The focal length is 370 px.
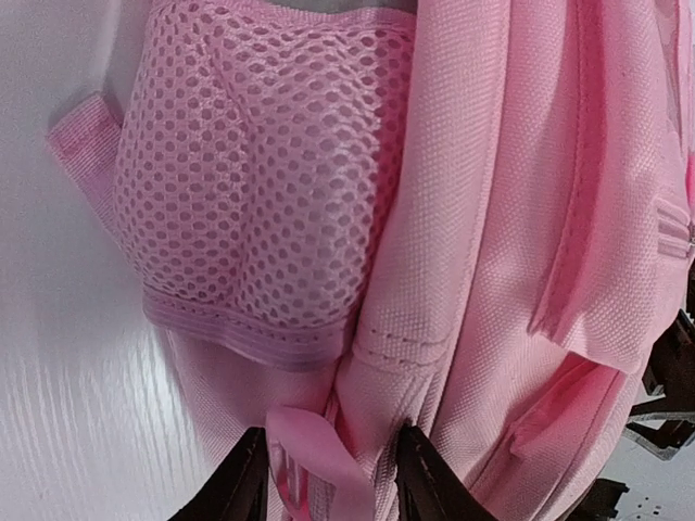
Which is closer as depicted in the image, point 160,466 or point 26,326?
point 26,326

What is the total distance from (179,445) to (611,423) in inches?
7.28

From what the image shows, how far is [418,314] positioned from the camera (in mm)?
93

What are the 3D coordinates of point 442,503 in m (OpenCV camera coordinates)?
(0.020, 0.048, 0.058)

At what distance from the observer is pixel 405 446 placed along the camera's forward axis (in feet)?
0.28

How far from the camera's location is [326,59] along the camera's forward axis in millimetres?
83

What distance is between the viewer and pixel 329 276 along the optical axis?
9.5 centimetres

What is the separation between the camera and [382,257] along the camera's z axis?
9.5cm

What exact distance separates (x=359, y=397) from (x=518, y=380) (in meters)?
0.06

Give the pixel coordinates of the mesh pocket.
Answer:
(261, 185)

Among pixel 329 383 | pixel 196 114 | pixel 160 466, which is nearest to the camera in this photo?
pixel 196 114

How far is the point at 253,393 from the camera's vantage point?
0.11 meters

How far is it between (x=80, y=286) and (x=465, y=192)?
132 millimetres

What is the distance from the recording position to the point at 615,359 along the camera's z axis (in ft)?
0.29

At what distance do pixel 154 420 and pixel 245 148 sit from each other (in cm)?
12.3

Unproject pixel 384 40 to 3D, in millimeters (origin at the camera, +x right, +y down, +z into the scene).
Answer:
(12, -55, 84)

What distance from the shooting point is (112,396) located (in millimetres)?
124

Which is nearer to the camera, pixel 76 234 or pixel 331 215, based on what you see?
pixel 331 215
